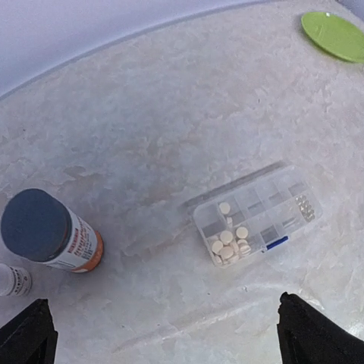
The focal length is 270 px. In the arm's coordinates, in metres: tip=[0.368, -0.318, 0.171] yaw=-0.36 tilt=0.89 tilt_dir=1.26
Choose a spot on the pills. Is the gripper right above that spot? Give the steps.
Pills: pixel (228, 238)
Where the gripper would land: (176, 305)
Gap right in the picture ≈ 0.055 m
Gap up in the picture ≈ 0.064 m
Picture right, in the arm's axes = (cos(yaw), sin(yaw)) = (cos(-0.36), sin(-0.36)) = (0.936, -0.352)
Picture up, in the arm's axes = (-sin(yaw), cos(yaw)) = (0.352, 0.936)
Move = gap right × picture right + gap up × picture up = 0.055 × (0.936, -0.352) + 0.064 × (0.352, 0.936) = (0.074, 0.041) m
Goal = tip + move = (0.368, -0.318) + (0.074, 0.041) = (0.442, -0.277) m
Distance to move = √(0.074² + 0.041²) = 0.085 m
Lined up (within 0.02 m)? 0.085 ≥ 0.02, so no
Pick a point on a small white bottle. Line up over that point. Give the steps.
Small white bottle: pixel (3, 280)
Where the gripper would land: (176, 305)
Gap right in the picture ≈ -0.162 m
Gap up in the picture ≈ 0.015 m
Picture right, in the arm's axes = (cos(yaw), sin(yaw)) = (cos(-0.36), sin(-0.36)) = (0.936, -0.352)
Picture up, in the arm's axes = (-sin(yaw), cos(yaw)) = (0.352, 0.936)
Move = gap right × picture right + gap up × picture up = -0.162 × (0.936, -0.352) + 0.015 × (0.352, 0.936) = (-0.146, 0.071) m
Goal = tip + move = (0.368, -0.318) + (-0.146, 0.071) = (0.222, -0.247) m
Distance to move = √((-0.146)² + 0.071²) = 0.162 m
Lined up already (within 0.02 m)? 0.162 ≥ 0.02, so no
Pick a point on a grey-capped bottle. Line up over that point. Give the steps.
Grey-capped bottle: pixel (47, 231)
Where the gripper would land: (176, 305)
Gap right in the picture ≈ -0.084 m
Gap up in the picture ≈ 0.051 m
Picture right, in the arm's axes = (cos(yaw), sin(yaw)) = (cos(-0.36), sin(-0.36)) = (0.936, -0.352)
Picture up, in the arm's axes = (-sin(yaw), cos(yaw)) = (0.352, 0.936)
Move = gap right × picture right + gap up × picture up = -0.084 × (0.936, -0.352) + 0.051 × (0.352, 0.936) = (-0.061, 0.077) m
Goal = tip + move = (0.368, -0.318) + (-0.061, 0.077) = (0.307, -0.241) m
Distance to move = √((-0.061)² + 0.077²) = 0.098 m
Lined up already (within 0.02 m)? 0.098 ≥ 0.02, so no
